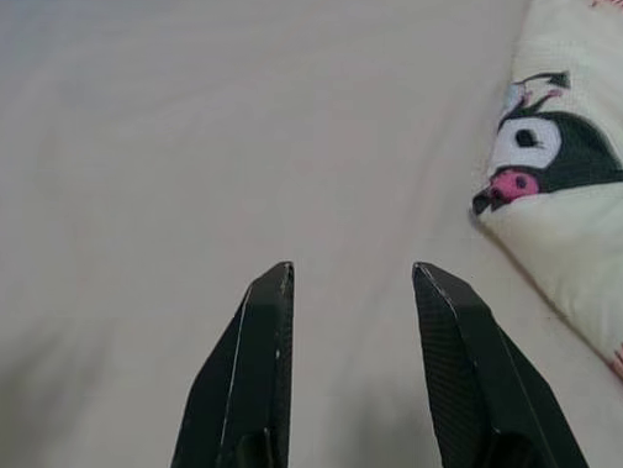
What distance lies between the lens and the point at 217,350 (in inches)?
3.14

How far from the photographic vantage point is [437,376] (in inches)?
3.68

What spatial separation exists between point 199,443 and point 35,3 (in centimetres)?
96.8

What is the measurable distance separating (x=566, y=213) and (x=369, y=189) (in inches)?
7.13

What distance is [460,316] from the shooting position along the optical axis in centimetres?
8.5

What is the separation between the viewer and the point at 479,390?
0.074 meters

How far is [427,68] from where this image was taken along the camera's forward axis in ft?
1.925

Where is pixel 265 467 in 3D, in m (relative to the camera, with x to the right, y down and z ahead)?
(-0.006, 0.032, 0.071)

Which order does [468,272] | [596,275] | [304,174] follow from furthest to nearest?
[304,174], [468,272], [596,275]

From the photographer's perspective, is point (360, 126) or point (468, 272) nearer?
point (468, 272)

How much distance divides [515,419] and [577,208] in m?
0.333

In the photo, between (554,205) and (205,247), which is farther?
(205,247)

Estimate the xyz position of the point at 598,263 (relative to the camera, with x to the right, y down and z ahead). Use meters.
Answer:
(0.196, 0.020, 0.342)

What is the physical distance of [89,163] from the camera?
558 mm

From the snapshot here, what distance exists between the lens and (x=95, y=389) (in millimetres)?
404

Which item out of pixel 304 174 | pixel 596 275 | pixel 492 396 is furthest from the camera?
pixel 304 174

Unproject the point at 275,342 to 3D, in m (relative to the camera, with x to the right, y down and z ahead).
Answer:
(-0.006, 0.017, 0.080)

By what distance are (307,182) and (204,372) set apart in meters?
0.432

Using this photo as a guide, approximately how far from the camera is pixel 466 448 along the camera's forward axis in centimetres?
7.7

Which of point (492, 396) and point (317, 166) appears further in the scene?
point (317, 166)

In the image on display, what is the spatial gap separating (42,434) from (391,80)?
1.592ft

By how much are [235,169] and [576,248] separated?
327 millimetres

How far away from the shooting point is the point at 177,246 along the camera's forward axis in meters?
0.475
